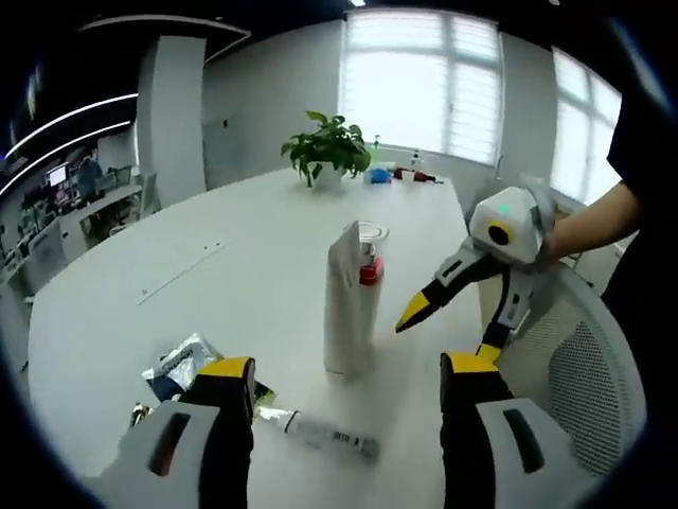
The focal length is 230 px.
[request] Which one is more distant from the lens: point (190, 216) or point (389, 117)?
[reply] point (389, 117)
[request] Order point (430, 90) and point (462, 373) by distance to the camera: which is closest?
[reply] point (462, 373)
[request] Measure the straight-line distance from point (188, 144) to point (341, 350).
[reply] 312.0 centimetres
